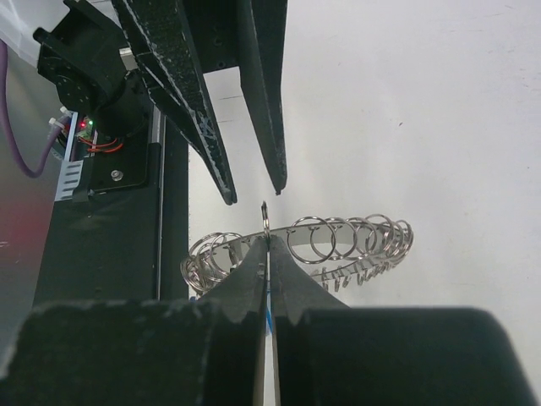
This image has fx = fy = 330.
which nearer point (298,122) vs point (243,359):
Point (243,359).
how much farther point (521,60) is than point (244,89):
278 millimetres.
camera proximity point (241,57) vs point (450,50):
Point (241,57).
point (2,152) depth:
442 millimetres.
